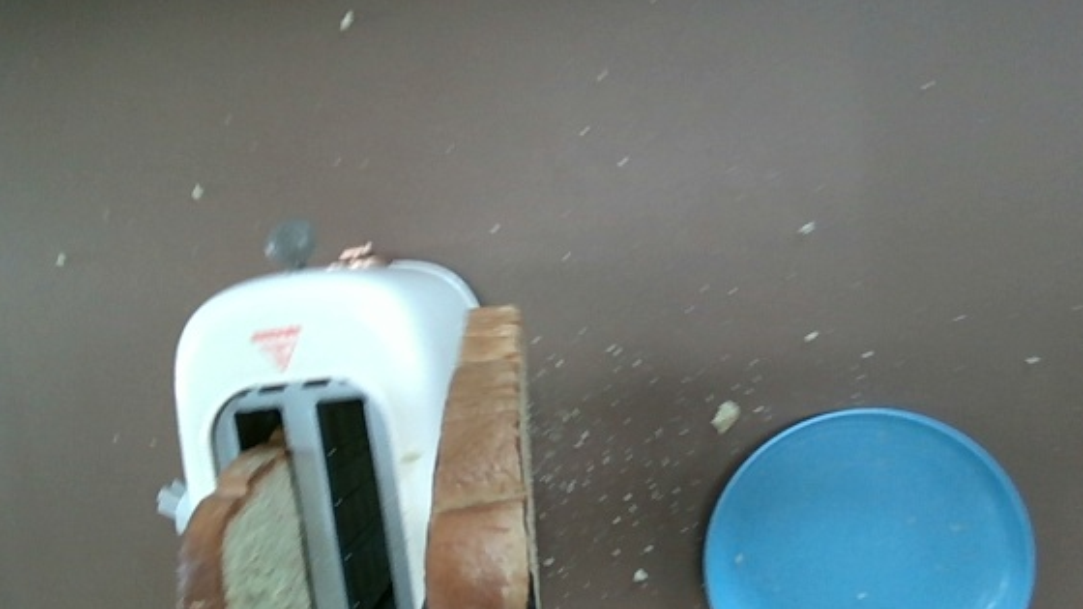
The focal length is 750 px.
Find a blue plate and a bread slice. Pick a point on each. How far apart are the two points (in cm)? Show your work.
Blue plate: pixel (869, 548), depth ≈ 48.1 cm
Bread slice: pixel (246, 600), depth ≈ 30.4 cm
Gap in the image plane ≈ 33.6 cm
Depth gap = 48.1 - 30.4 = 17.7 cm
Distance = sqrt(gap in the image plane^2 + depth gap^2) = sqrt(33.6^2 + 17.7^2) = 38.0 cm
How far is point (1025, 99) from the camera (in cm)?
45.5
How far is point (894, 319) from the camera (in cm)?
47.4
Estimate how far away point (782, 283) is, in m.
0.479
